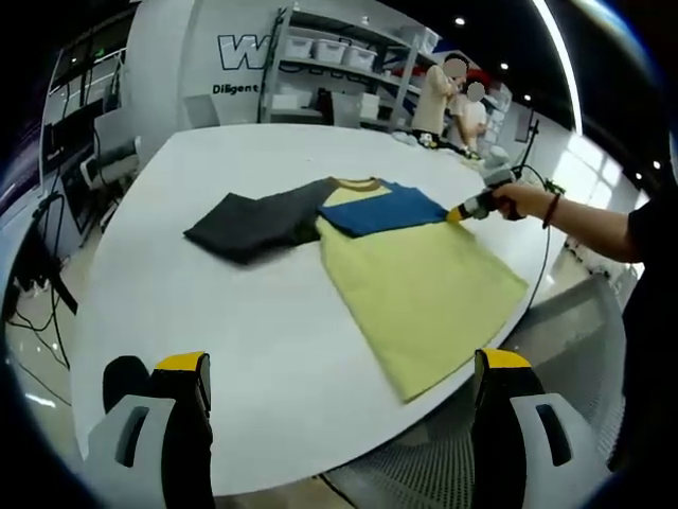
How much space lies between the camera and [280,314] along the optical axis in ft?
0.73

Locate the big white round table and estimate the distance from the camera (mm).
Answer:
[212, 318], 197 mm

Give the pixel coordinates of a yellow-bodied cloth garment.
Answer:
(424, 286)

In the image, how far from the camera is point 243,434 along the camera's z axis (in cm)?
12.4

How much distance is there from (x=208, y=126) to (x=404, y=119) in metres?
2.85

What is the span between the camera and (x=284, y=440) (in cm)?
12.9

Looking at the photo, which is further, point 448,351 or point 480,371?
point 448,351

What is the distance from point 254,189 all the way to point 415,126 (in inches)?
71.22

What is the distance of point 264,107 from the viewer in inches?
76.23

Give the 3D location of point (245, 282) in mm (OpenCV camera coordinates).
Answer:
(-114, 32, 241)

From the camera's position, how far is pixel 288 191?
413 millimetres

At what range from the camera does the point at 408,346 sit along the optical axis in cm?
22.0

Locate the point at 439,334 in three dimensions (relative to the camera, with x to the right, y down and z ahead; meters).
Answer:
(0.113, 0.095, 0.238)

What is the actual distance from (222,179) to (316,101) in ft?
8.16

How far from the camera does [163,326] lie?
17.0 centimetres

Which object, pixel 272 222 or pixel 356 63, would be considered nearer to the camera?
pixel 272 222

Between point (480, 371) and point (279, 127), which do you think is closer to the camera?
point (480, 371)

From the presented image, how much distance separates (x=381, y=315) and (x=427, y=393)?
0.337ft

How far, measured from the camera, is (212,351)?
0.561 ft
